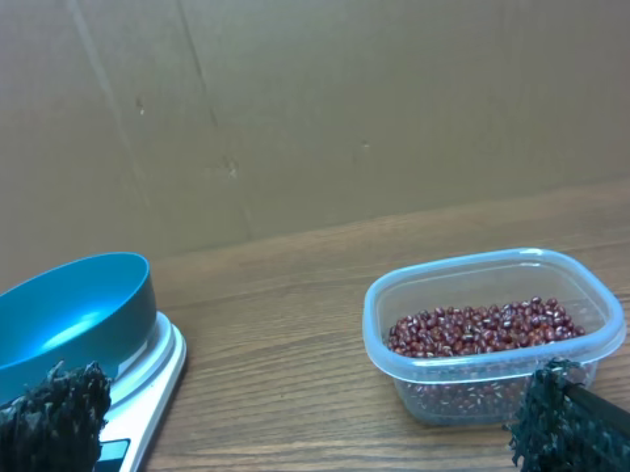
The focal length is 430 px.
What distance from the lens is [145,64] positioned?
1.819 ft

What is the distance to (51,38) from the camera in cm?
54.9

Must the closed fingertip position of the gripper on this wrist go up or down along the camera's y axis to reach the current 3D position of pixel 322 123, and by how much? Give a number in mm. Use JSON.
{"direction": "up", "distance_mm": 185}

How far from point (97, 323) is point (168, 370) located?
0.088 metres

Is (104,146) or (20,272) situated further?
(20,272)

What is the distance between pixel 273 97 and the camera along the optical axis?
1.838 ft

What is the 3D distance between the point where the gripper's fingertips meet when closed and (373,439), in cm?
23.2

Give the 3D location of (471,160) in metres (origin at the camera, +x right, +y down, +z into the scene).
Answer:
(0.213, -0.103, 0.577)

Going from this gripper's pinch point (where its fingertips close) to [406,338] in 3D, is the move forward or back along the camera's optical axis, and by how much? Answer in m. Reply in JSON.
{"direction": "forward", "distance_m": 0.228}

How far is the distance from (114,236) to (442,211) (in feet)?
1.645

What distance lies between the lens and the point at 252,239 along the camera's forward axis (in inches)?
25.78

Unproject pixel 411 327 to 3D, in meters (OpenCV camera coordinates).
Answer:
(0.075, 0.071, 0.333)

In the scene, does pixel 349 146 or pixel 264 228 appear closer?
pixel 349 146

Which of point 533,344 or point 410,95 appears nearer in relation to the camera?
point 533,344

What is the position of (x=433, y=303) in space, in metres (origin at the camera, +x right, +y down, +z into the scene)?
(0.097, 0.055, 0.346)

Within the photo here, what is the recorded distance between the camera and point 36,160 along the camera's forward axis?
62.6 centimetres

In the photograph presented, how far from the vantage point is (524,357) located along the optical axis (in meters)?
0.237

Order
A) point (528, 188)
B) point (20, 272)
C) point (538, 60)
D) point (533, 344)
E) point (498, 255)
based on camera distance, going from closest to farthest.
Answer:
point (533, 344) → point (498, 255) → point (538, 60) → point (528, 188) → point (20, 272)

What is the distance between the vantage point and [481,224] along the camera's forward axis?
1.765ft

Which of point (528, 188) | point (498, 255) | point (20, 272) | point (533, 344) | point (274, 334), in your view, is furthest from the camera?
point (20, 272)

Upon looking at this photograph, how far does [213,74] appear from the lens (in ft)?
1.816

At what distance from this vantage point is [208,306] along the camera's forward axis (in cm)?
50.9

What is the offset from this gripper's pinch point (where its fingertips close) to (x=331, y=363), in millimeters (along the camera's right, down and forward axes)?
(14, 78, 279)

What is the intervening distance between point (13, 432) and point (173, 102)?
0.567 m

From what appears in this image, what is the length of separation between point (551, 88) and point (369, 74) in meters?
0.229

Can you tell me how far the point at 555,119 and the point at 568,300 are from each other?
13.13 inches

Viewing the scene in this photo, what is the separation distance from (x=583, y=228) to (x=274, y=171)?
1.286 ft
